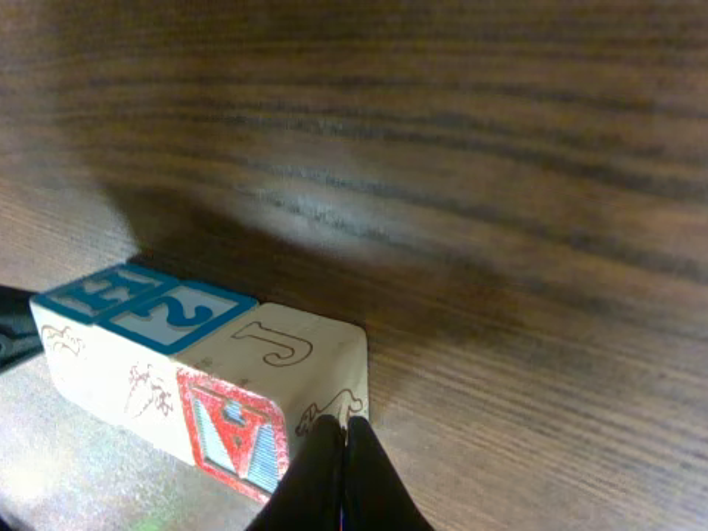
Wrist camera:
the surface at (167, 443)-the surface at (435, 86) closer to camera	The surface at (435, 86).
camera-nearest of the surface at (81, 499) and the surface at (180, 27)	The surface at (180, 27).
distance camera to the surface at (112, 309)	0.121 metres.
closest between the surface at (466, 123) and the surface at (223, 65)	The surface at (466, 123).
